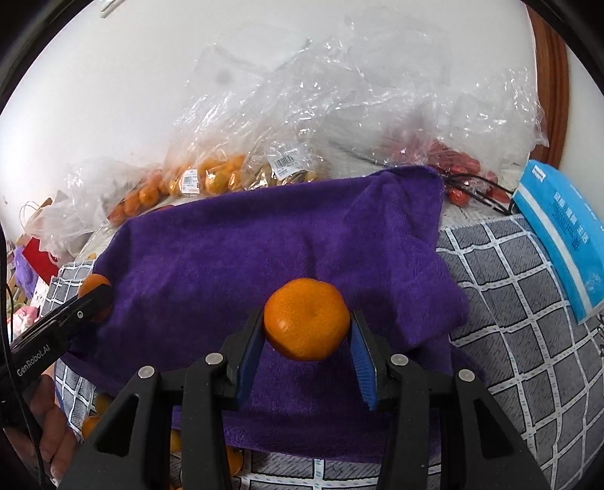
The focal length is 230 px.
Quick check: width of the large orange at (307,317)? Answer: Roughly 0.041 meters.
